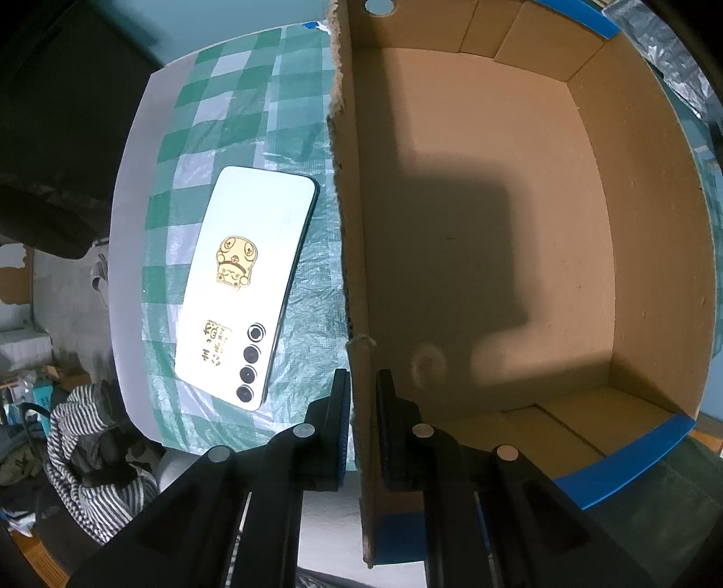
[request] What distance is the spot at (207,290) from the camera at (cm)?
[reply] 16.8
[request] How distant is the spot at (271,430) from the spot at (543,233) (cm)?
[reply] 24.1
[request] If I'm looking through this camera, how far away is the spot at (543,233) (cm)?
[reply] 16.2
[request] Camera distance of the spot at (146,305) (cm)?
[reply] 17.4
[request] Along the viewing direction, how far away is the spot at (271,430) (cm)?
[reply] 17.7
[request] Give me the depth of the spot at (396,98). Measure in cm.
[reply] 15.9
[request] So how far away from us is the spot at (447,426) in this picture (cm)?
[reply] 16.3
[request] Estimate how far from the lens the spot at (368,199) is. Measure in cm.
[reply] 16.4
